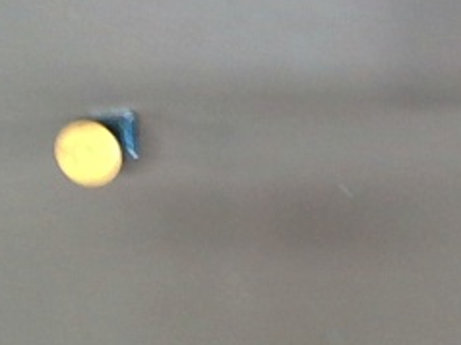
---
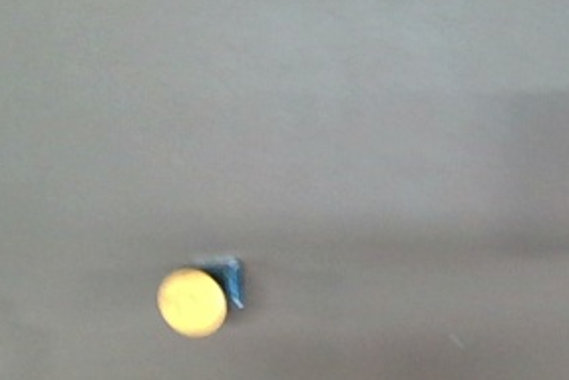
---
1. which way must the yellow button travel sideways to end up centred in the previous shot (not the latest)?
right
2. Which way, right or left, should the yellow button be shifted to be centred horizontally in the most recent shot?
right
